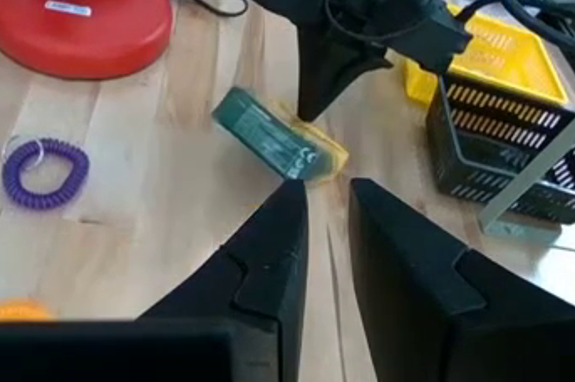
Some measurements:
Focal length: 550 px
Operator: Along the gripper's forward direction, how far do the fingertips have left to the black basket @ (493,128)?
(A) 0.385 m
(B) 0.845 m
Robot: (A) 0.385 m
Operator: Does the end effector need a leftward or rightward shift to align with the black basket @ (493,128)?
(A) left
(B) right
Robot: (B) right
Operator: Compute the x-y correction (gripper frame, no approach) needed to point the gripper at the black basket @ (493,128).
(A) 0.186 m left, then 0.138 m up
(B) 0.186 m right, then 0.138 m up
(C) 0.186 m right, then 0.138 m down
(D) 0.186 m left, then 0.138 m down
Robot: (C) 0.186 m right, then 0.138 m down
